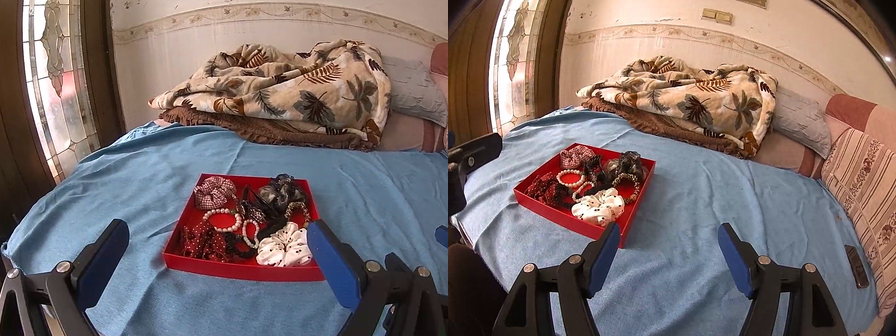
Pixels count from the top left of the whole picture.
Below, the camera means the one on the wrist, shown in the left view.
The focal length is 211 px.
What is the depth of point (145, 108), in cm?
123.4
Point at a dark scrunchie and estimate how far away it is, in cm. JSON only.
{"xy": [280, 192], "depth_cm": 38.3}
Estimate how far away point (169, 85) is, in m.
1.130
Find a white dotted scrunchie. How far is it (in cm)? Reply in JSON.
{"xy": [283, 247], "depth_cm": 27.9}
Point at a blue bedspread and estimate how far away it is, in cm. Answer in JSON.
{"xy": [186, 169], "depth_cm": 56.7}
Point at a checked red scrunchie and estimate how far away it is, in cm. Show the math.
Location: (215, 192)
Edges: (194, 196), (236, 188)
Apparent size = sqrt((236 - 194)^2 + (196 - 188)^2) = 43 px
Real size ≈ 8.9 cm
Distance = focal length * real size / apparent size = 211 * 8.9 / 43 = 43.7 cm
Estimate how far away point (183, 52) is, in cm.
102.4
